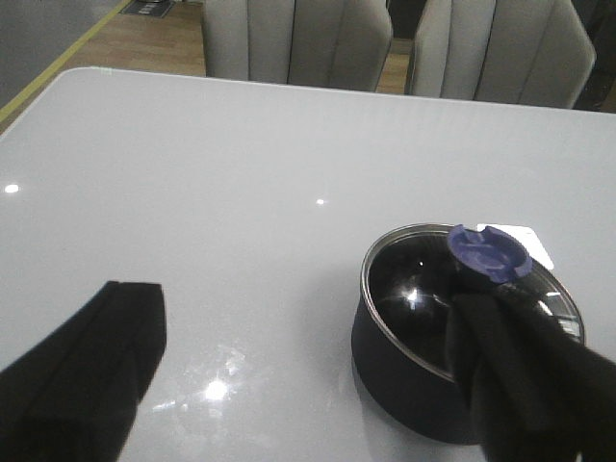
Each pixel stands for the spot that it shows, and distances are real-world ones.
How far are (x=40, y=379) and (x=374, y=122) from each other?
747 mm

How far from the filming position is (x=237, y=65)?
1234mm

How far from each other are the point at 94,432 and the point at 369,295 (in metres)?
0.302

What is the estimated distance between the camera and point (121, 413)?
81 millimetres

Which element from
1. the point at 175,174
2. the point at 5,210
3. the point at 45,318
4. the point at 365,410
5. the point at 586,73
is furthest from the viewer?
the point at 586,73

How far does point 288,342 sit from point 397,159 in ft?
1.214

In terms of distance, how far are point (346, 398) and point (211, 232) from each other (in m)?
0.240

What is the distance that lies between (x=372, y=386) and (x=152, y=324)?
0.322 metres

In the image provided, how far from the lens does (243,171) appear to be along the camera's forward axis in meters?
0.633

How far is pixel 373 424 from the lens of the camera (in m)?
0.376

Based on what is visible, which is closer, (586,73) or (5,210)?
(5,210)

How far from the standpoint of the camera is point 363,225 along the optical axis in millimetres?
570

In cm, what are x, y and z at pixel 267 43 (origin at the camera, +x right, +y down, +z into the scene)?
(-11.1, -44.0, 125.6)

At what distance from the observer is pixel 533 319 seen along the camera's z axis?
90 mm

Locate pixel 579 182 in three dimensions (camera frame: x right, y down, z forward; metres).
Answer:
(0.401, -0.040, 0.704)

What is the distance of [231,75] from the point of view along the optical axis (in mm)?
1234

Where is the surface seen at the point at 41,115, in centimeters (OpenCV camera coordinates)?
(-38.3, -13.6, 68.3)

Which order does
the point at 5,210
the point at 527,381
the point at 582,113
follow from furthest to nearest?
the point at 582,113, the point at 5,210, the point at 527,381

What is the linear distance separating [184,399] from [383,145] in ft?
1.583

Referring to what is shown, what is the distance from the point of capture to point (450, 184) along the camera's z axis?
0.664 metres

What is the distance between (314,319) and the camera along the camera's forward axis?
0.449m

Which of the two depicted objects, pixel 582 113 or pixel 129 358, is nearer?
pixel 129 358

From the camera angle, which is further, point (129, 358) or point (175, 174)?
point (175, 174)
